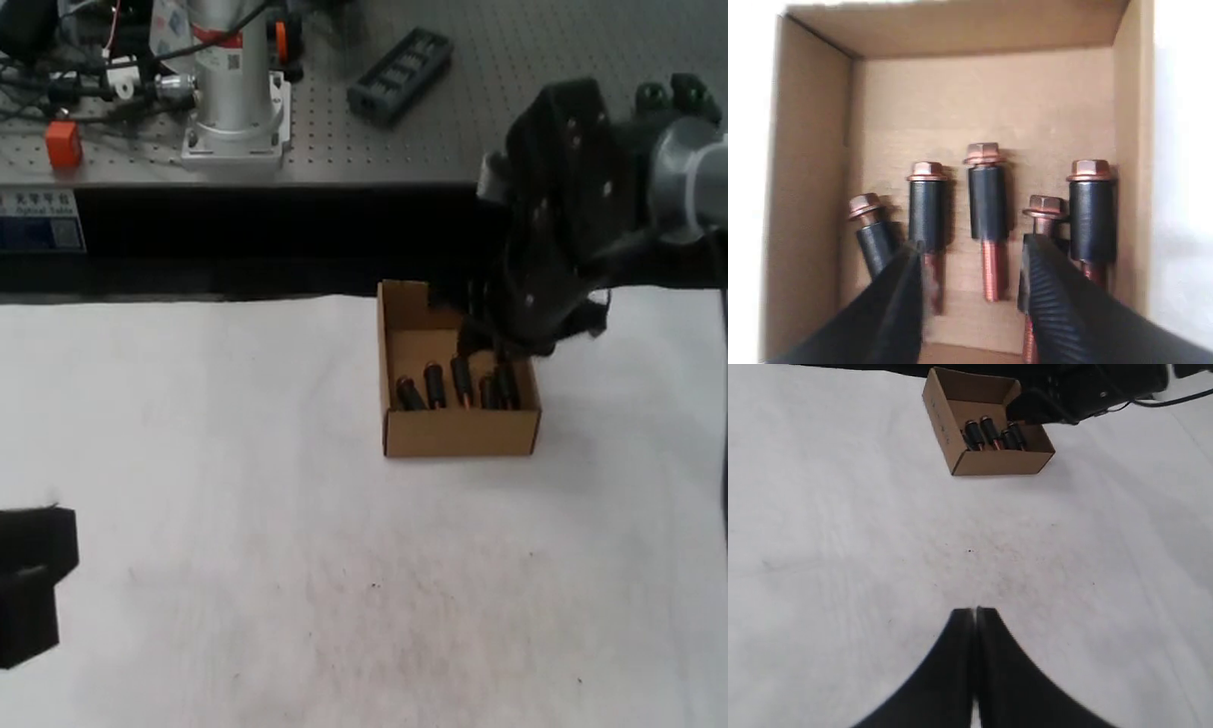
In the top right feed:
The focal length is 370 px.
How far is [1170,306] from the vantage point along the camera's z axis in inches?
7.75

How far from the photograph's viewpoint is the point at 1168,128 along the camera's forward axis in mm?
215

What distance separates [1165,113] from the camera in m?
0.217

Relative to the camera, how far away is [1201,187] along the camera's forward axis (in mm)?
205

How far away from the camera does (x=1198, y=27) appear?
0.725 ft

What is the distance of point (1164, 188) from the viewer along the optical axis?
0.209 m

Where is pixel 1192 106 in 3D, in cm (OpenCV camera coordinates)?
(12.5, -3.4, 21.4)

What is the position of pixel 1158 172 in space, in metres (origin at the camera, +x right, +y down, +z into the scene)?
(0.105, 0.004, 0.212)

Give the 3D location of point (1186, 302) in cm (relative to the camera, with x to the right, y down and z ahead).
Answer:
(11.2, 7.1, 19.5)

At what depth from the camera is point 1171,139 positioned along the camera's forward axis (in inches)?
8.40

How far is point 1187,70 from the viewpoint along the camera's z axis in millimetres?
219

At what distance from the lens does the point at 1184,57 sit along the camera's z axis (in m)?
0.220
